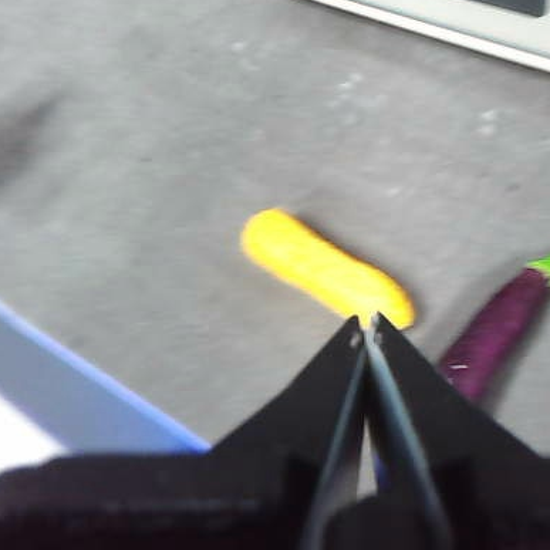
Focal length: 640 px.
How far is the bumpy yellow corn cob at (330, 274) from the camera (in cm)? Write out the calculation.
Real size ≈ 13.3 cm
Edges: (246, 223), (410, 323)
Size in pixels = √((410 − 246)² + (323 − 223)²) = 192 px
Distance = focal length × real size / size in pixels = 640 × 13.3 / 192 = 44.3 cm
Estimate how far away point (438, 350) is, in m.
0.409
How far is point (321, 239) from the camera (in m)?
0.434
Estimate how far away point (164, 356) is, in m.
0.438
